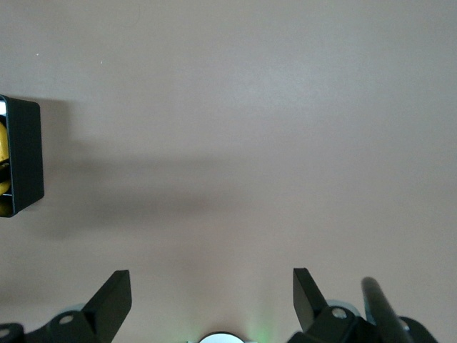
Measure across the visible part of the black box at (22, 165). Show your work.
True size ≈ 22.3 cm
Endpoints: (22, 100), (22, 209)
Apparent size = 209 - 100 = 109 px
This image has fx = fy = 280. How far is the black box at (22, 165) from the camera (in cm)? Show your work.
Depth = focal length × true size / apparent size = 280 × 22.3 / 109 = 57.3 cm
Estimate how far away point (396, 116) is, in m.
0.594
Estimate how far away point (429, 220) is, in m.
0.638
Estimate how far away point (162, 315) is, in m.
0.711
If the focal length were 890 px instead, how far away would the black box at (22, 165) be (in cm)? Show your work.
Depth = focal length × true size / apparent size = 890 × 22.3 / 109 = 182.1 cm
